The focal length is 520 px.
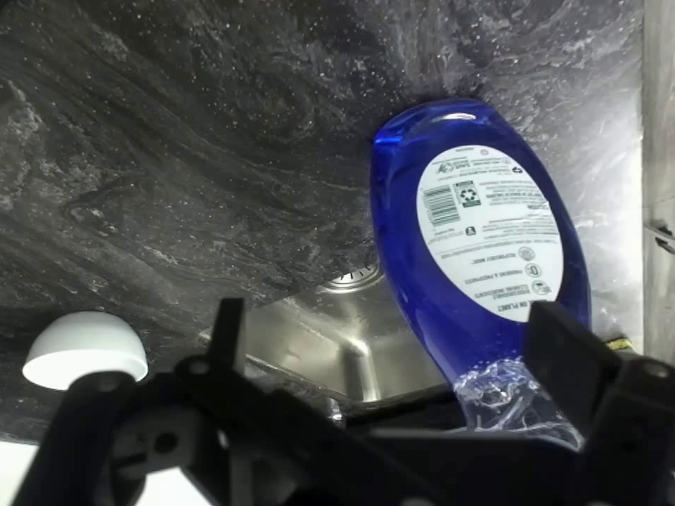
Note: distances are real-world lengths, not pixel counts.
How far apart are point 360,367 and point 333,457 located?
97.5cm

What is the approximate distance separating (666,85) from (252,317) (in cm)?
160.5

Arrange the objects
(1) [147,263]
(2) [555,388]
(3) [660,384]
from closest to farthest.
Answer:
(3) [660,384] < (2) [555,388] < (1) [147,263]

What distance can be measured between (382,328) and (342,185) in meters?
0.66

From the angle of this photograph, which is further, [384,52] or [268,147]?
[268,147]

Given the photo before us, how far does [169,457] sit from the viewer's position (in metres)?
0.11

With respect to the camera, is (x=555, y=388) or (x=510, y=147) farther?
(x=510, y=147)

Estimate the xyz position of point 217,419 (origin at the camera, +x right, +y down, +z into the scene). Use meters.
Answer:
(-0.023, 0.032, 0.098)

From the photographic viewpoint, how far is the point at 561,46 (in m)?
0.32

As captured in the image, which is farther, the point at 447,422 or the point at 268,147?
the point at 447,422

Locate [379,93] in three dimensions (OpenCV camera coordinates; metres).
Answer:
(0.025, -0.099, 0.323)

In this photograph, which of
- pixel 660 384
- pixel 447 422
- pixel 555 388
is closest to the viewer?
pixel 660 384

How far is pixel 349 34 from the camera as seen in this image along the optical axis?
0.28 metres

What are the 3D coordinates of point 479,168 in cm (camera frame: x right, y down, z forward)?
(8.2, -4.9, 30.9)

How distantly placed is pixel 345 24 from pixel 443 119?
8.6 centimetres

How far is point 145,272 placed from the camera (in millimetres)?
454

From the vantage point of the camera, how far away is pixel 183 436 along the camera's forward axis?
0.369 ft

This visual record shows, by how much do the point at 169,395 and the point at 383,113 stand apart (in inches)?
10.49

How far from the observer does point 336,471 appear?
78 millimetres

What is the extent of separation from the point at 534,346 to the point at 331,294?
2.343ft

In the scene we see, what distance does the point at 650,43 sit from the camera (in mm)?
1541

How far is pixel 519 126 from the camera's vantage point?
370 millimetres

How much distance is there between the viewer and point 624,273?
2.033 ft
